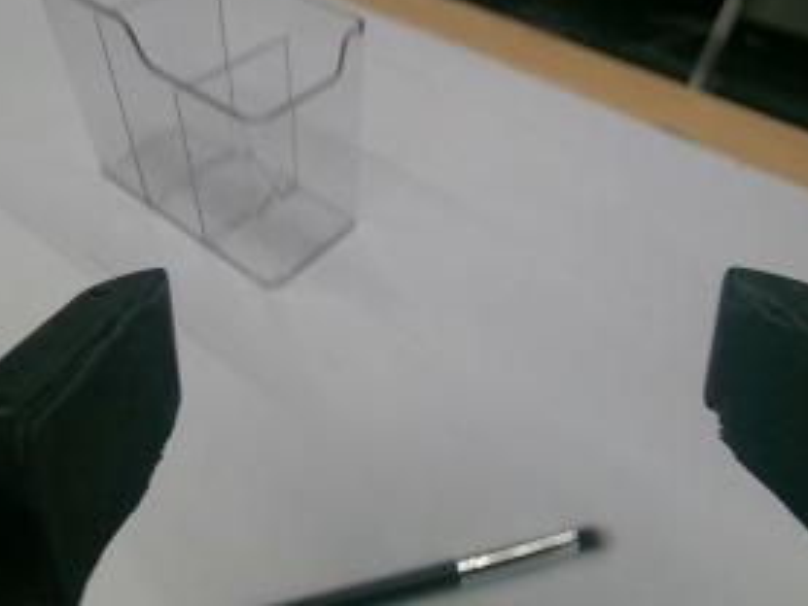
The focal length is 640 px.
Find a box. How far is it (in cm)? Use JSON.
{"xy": [205, 94], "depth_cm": 22.3}
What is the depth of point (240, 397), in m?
0.238
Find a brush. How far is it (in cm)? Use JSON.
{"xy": [453, 572], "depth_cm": 19.7}
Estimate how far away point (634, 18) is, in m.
1.960
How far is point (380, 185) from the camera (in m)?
0.329
